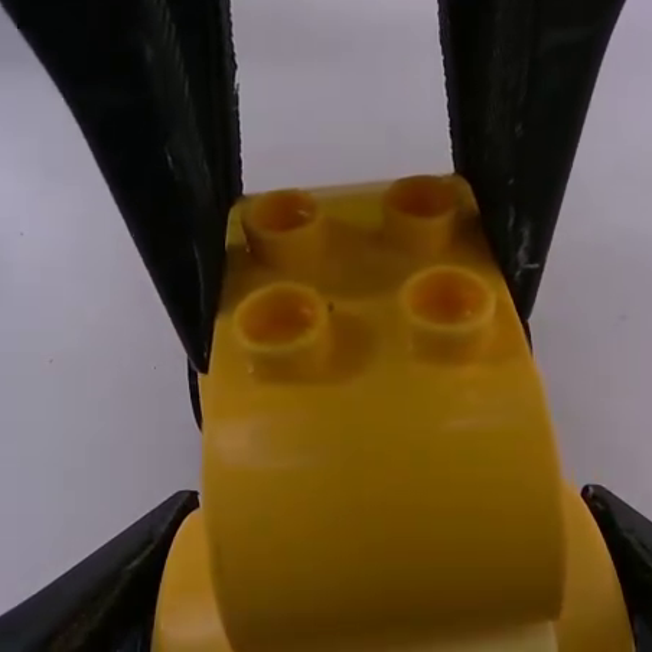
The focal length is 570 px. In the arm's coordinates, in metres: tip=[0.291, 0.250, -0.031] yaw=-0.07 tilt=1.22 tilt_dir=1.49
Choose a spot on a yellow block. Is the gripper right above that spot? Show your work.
Yellow block: at (384, 494)
Spot straight below the gripper: (392, 519)
Offset right in the image ≈ -0.001 m
Offset up in the image ≈ -0.016 m, after correcting for the viewing angle (in raw pixels, the point is above the landing spot)
Image right, in the arm's axes = (cos(yaw), sin(yaw)) = (cos(-0.07), sin(-0.07)) = (0.998, -0.070)
Image up, in the arm's axes = (-sin(yaw), cos(yaw)) = (0.070, 0.998)
Move = offset right * image right + offset up * image up = -0.001 * (0.998, -0.070) + (-0.016) * (0.070, 0.998) = (-0.002, -0.016) m
Goal = tip + move = (0.291, 0.250) + (-0.002, -0.016) = (0.289, 0.234) m
Distance to move = sqrt((-0.002)^2 + (-0.016)^2) = 0.016 m
Lined up (within 0.02 m)? 0.016 < 0.02, so yes
